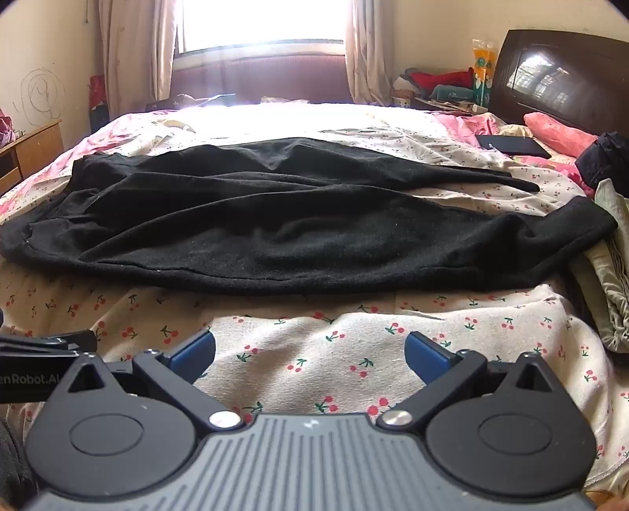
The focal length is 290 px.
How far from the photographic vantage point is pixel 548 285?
0.214 m

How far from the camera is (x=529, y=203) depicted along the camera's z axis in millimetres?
335

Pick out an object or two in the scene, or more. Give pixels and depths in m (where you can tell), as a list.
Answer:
- flat dark rectangular case (511, 146): 0.667 m
- wide cuff (582, 224)
- glossy dark wooden headboard (558, 75)

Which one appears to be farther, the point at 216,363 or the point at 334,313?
the point at 334,313

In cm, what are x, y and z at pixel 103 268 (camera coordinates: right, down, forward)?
(-18.8, 0.4, 22.1)

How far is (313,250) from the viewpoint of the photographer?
0.249 meters

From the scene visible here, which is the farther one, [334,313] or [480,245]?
[480,245]

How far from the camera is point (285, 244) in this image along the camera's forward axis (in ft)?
0.861

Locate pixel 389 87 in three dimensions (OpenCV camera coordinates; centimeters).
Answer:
(58.9, -131.5, 184.7)

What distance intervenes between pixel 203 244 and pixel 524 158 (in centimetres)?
80.2

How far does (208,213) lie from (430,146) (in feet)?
1.707

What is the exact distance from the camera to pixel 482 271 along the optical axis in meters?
0.223

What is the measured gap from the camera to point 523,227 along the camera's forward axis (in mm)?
262

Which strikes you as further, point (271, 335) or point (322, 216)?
point (322, 216)

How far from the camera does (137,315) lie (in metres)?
0.202

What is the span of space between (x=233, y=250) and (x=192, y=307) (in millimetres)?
65

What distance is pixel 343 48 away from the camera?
1.750m

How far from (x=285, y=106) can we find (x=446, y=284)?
98.6cm
